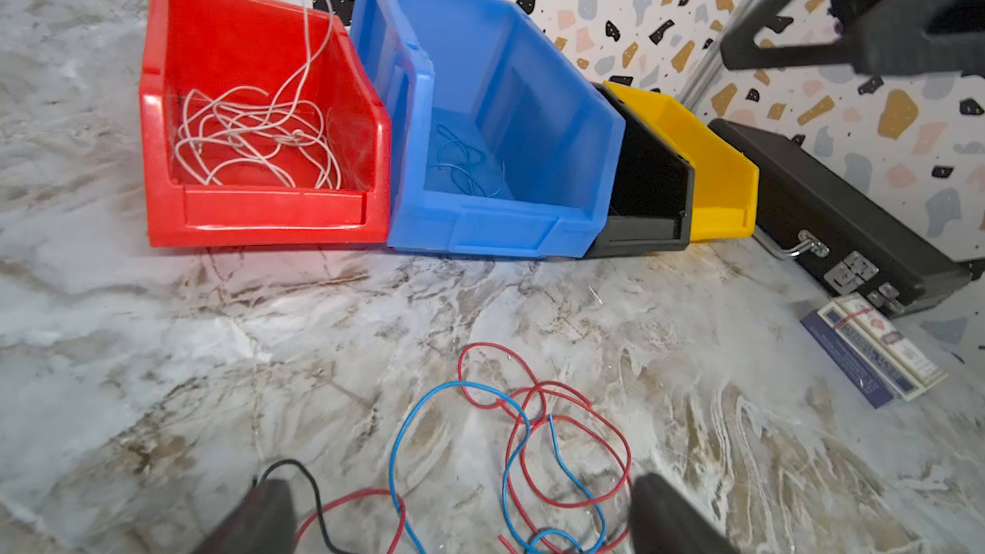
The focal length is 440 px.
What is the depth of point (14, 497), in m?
0.149
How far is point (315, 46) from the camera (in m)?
0.336
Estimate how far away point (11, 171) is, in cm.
23.0
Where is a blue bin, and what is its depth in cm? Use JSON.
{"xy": [505, 147], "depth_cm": 41.4}
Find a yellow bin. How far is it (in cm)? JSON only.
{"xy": [725, 202], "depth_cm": 47.4}
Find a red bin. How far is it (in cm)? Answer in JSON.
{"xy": [225, 38], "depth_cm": 31.1}
